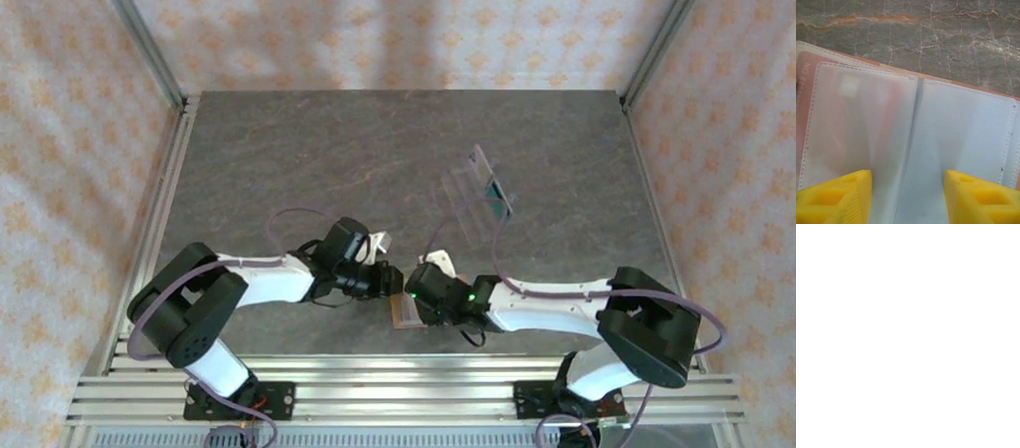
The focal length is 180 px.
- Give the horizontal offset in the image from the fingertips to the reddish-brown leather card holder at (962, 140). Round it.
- right 3 centimeters
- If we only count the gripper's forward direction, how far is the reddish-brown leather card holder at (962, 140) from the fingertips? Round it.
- 1 centimeter
